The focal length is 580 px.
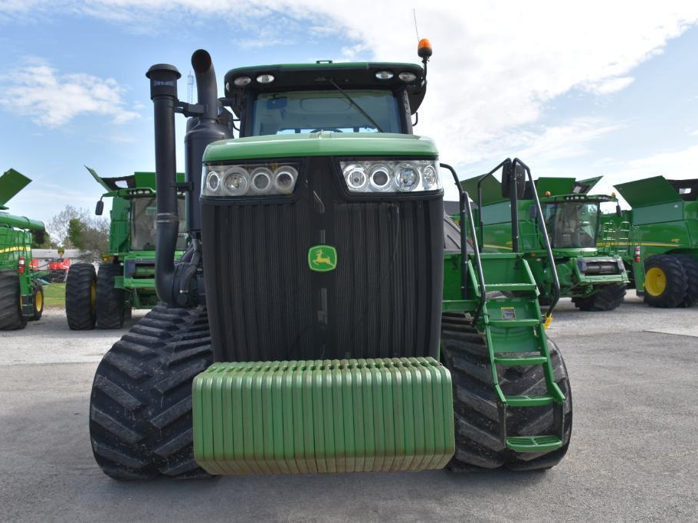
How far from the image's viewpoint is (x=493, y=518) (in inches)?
113

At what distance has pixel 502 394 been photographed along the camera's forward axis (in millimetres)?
2927

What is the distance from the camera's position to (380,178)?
8.56 feet

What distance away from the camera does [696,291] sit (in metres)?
14.7

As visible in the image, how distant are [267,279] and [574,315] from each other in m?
12.5

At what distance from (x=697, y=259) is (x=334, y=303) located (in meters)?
15.9

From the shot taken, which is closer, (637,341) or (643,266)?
(637,341)

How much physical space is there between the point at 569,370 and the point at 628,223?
39.1 ft

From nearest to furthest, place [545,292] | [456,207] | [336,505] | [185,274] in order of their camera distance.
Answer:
1. [336,505]
2. [185,274]
3. [456,207]
4. [545,292]

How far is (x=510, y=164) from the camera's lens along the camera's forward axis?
3.74 meters

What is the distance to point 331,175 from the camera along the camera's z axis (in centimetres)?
262

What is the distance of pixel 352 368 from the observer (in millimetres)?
2430

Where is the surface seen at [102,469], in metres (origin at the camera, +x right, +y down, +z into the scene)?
(-1.41, 1.19, 3.28)

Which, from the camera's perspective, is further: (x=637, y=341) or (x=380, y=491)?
(x=637, y=341)

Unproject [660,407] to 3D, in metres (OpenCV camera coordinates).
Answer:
(2.65, 1.25, 4.98)

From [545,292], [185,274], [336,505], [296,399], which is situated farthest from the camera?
[545,292]

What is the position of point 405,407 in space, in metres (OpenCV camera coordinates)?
(0.22, 0.58, 2.29)

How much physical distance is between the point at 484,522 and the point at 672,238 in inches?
608

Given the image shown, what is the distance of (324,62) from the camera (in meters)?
3.74

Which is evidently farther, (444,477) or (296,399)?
(444,477)

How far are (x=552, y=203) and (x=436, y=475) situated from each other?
1280 centimetres

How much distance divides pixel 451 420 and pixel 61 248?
197 feet

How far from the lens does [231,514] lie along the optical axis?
2.93 meters
